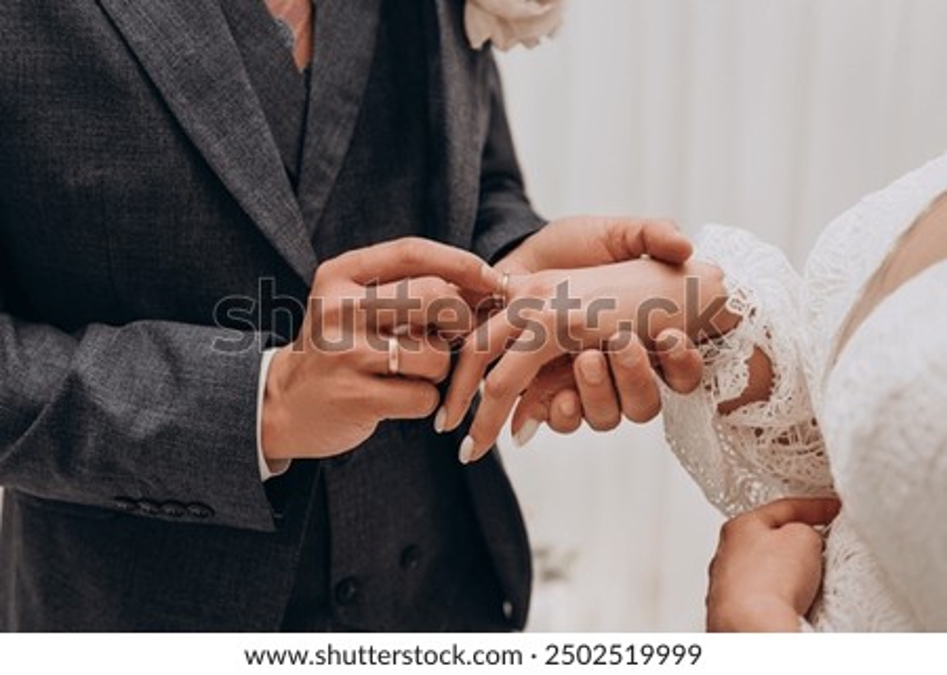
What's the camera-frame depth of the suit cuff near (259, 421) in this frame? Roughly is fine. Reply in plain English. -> The suit cuff near (259, 421) sits 954mm from the camera.
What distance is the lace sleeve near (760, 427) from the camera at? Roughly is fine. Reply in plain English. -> In this image, the depth of the lace sleeve near (760, 427) is roughly 962mm.
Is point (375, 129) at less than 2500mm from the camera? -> Yes.
